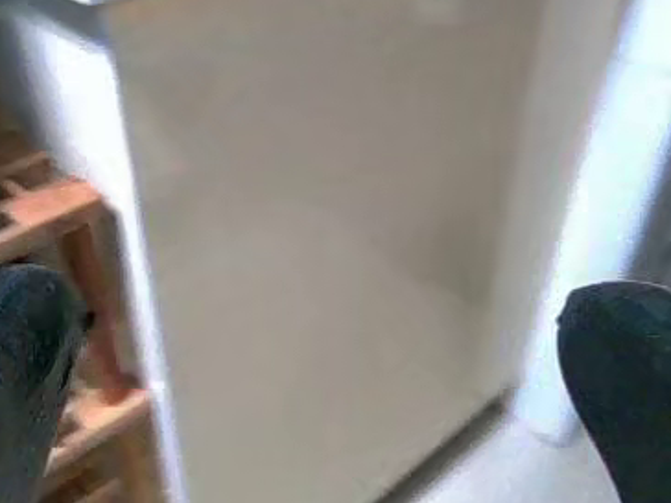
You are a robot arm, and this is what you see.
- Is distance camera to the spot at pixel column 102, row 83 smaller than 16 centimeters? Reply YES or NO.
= NO
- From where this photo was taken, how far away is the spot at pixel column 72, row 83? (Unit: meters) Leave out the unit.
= 0.378
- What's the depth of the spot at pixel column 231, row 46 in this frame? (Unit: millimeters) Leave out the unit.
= 378
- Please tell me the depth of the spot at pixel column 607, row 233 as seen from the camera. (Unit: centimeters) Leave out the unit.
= 81.2
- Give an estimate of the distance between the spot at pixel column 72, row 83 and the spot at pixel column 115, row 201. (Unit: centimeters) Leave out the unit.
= 6.9
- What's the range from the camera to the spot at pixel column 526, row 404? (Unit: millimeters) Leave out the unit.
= 913
